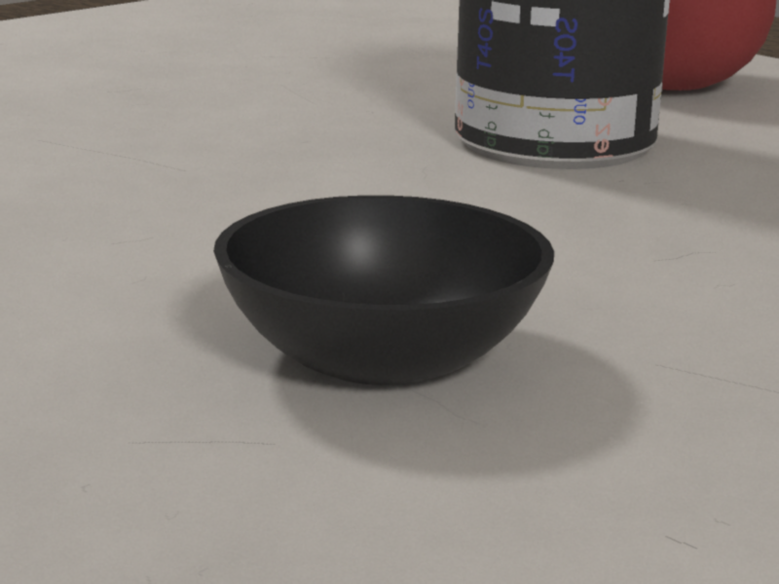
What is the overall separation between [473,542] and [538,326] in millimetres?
110

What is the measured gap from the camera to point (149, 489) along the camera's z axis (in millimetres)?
300

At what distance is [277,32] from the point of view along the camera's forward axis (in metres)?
0.728

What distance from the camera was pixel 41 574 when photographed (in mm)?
270

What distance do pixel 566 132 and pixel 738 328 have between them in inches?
5.60

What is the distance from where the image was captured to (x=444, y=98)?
0.609 m

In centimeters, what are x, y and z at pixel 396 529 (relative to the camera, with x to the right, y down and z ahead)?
(0.1, 4.6, 28.7)

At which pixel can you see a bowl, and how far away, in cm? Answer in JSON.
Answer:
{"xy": [383, 271], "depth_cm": 38.9}

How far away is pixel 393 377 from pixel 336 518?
54 mm

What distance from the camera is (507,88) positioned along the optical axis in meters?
0.510

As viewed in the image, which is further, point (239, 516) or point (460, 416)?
point (460, 416)

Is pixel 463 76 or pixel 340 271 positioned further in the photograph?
pixel 463 76

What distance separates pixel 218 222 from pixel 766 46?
15.007ft

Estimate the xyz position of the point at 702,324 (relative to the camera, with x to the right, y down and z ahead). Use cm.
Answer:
(8.2, 0.9, 38.8)

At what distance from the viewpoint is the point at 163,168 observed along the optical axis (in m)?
0.509

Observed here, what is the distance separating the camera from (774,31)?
197.31 inches

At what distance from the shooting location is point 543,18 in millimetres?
496

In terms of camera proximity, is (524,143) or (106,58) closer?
(524,143)
